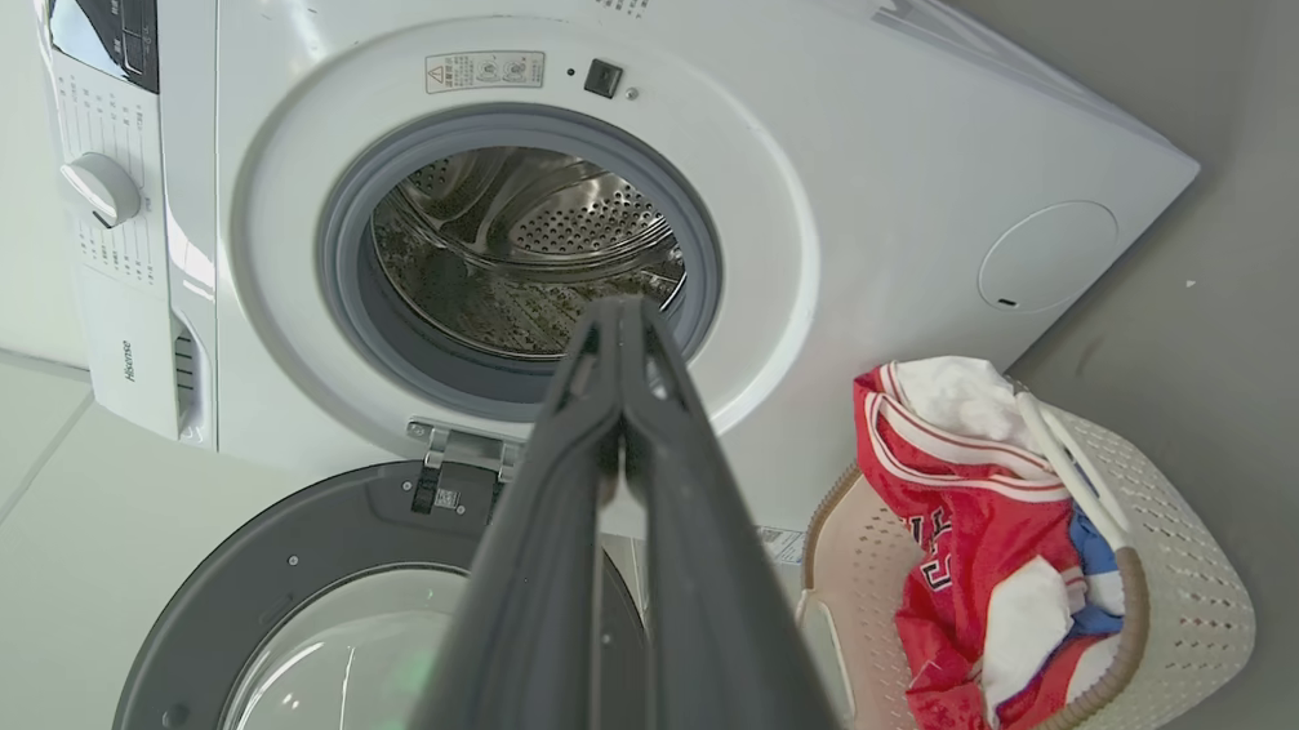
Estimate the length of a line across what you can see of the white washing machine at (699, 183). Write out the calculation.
True span ≈ 82.9 cm
Opposite edges: (53, 111), (1141, 233)
Span in pixels = √((1141 − 53)² + (233 − 111)²) = 1095 px
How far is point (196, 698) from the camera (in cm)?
51.8
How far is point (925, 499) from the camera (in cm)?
56.5
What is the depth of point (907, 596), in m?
0.601
